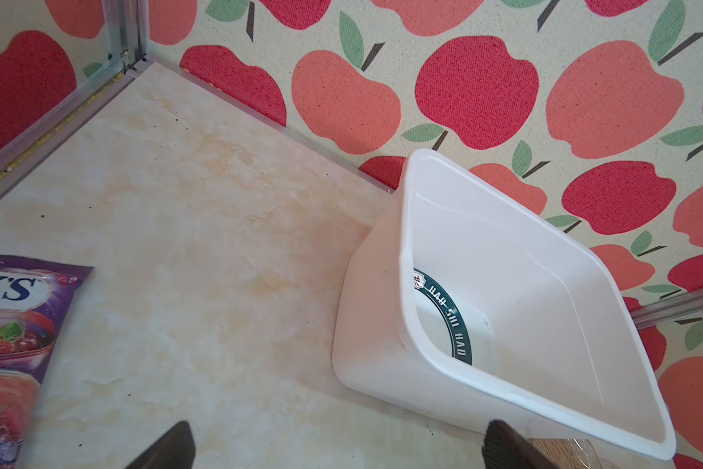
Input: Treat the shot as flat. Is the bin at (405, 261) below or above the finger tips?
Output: above
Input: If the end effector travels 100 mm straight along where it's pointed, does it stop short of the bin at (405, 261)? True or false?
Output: true
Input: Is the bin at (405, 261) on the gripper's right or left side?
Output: right
